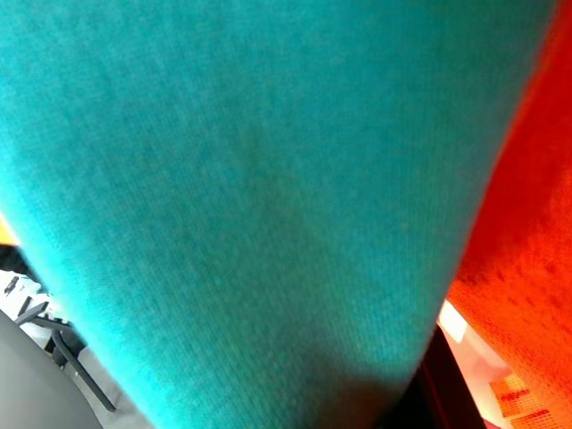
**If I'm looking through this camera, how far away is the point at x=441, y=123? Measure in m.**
0.050 m from the camera.

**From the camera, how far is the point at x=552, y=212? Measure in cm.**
Depth: 6.5 cm.

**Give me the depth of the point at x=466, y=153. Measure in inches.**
Close to 2.1 in.

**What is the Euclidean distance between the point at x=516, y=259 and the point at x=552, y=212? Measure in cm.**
About 1.1 cm apart.

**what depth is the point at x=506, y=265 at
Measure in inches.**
Somewhere near 2.9 in.

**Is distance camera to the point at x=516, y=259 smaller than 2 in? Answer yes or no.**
No.

